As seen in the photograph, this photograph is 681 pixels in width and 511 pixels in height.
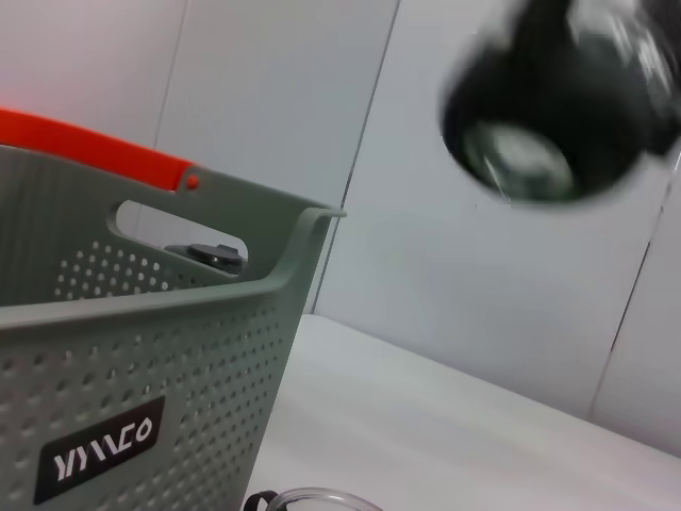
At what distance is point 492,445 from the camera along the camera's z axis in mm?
609

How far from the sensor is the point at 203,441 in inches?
11.64

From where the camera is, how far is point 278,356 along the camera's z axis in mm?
350

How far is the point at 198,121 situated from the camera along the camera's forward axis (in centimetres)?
60.5

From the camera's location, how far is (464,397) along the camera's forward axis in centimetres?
73.3

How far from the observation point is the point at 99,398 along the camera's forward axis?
218 millimetres

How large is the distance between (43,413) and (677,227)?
763mm

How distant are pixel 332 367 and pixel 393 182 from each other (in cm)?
29.4

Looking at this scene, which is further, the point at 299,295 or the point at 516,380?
the point at 516,380

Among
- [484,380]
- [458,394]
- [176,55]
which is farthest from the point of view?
[484,380]

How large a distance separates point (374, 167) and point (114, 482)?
693mm

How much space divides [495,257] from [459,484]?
1.297 ft

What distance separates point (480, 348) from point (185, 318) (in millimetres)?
665

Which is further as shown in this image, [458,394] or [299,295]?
[458,394]

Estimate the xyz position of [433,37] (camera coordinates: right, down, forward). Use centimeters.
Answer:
(12.9, -28.6, 84.3)

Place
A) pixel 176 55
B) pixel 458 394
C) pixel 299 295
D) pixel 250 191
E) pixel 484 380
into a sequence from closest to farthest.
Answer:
pixel 299 295, pixel 250 191, pixel 176 55, pixel 458 394, pixel 484 380

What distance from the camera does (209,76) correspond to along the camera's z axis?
1.957 ft

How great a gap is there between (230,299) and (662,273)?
2.220 feet

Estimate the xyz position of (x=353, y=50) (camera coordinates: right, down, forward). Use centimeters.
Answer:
(2.5, -26.1, 81.5)

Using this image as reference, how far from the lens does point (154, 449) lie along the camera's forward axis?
0.847ft

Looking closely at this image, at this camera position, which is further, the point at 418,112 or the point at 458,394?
the point at 418,112

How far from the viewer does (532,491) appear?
0.535 meters

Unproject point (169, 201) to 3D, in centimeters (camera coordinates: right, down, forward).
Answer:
(-11.0, -3.8, 43.5)
